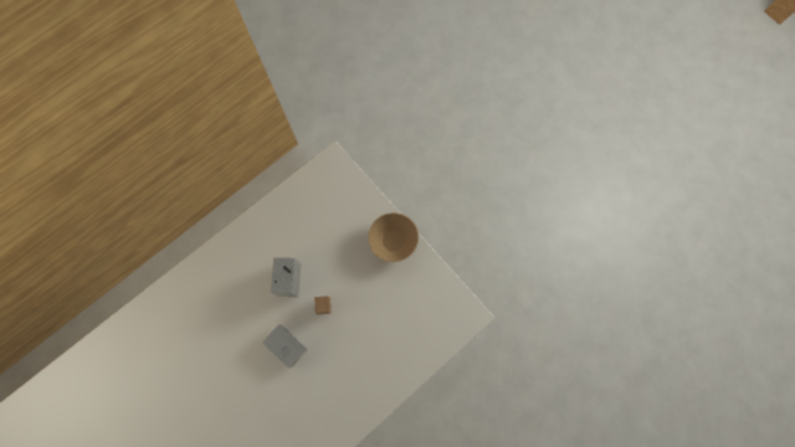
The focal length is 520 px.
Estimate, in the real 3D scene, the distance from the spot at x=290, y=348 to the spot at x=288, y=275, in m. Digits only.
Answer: 0.151
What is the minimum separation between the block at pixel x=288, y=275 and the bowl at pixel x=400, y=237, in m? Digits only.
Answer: 0.152
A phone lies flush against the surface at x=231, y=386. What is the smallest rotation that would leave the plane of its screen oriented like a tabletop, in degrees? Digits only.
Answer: 0
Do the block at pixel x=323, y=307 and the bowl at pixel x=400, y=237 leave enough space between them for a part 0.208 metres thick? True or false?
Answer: false
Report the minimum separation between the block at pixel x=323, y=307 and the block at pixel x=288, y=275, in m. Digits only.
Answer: 0.039
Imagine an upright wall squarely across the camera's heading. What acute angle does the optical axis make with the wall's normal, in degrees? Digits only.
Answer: 76
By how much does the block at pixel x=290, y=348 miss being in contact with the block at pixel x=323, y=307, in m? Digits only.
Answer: 0.065
